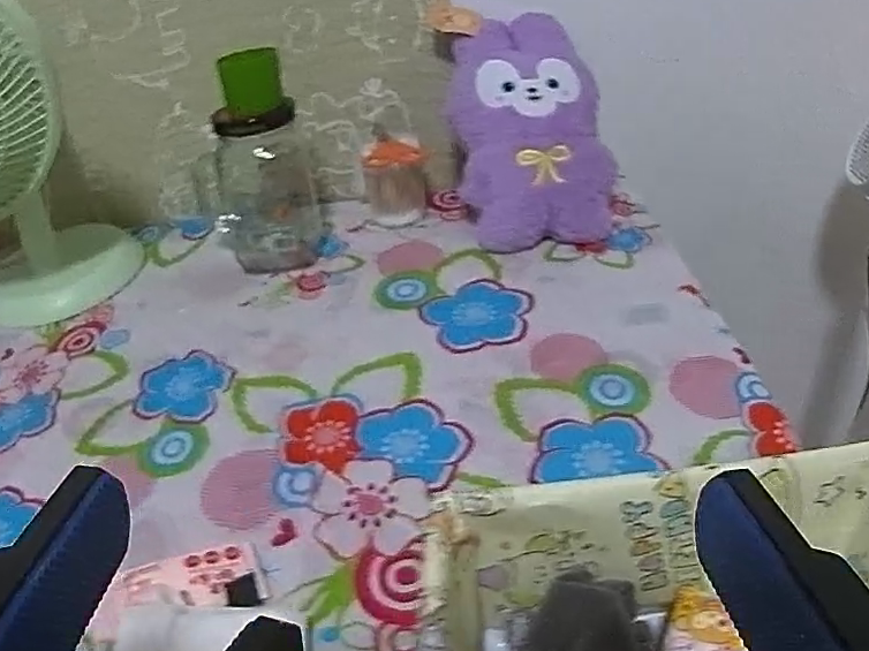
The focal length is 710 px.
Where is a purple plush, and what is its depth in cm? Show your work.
Pixel: (521, 97)
Opposite edges: (463, 142), (596, 121)
Apparent size = √((596 − 463)² + (142 − 121)²) = 135 px
Actual size ≈ 11.7 cm
Distance from the camera = focal length × actual size ÷ apparent size = 710 × 11.7 ÷ 135 = 61.5 cm
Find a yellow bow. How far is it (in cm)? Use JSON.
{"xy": [541, 159], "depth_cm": 57.3}
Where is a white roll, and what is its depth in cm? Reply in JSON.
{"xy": [169, 648], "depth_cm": 27.0}
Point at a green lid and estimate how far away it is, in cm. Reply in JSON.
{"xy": [252, 70], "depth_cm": 53.5}
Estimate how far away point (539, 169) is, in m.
0.57
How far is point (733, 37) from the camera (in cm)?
65.6
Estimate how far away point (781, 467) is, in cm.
23.7
